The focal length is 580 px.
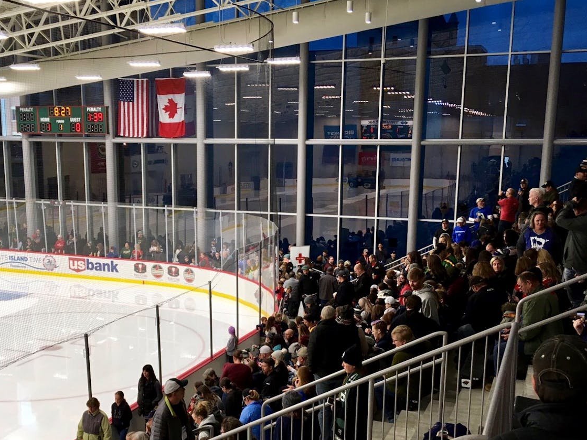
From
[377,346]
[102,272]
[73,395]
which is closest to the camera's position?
[377,346]

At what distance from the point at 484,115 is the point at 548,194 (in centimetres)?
706

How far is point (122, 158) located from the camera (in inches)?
733

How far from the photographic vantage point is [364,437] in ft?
14.7

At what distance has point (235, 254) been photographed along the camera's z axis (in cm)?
1313

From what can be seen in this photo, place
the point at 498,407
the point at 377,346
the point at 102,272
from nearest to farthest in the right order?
1. the point at 498,407
2. the point at 377,346
3. the point at 102,272

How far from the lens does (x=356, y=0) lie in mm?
13454

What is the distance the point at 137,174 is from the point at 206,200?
315cm

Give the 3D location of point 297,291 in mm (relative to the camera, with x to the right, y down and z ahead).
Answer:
(74, 1399, 11259)

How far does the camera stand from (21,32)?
9.10 m

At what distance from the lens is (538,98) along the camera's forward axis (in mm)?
14474

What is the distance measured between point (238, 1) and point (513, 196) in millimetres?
7966

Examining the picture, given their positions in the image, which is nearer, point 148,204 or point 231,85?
point 231,85

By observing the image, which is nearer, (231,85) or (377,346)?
(377,346)

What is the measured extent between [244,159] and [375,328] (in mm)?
12478

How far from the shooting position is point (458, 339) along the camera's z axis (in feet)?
16.7

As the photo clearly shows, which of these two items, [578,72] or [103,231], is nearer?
[578,72]

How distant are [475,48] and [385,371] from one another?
43.7 feet

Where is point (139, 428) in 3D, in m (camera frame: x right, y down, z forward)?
(-2.20, 2.99, 8.33)

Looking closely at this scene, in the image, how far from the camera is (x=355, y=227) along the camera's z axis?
16.9 meters

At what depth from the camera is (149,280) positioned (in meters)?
16.4

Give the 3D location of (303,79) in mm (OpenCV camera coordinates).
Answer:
(307, -4068, 16736)

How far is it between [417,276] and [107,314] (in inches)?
428
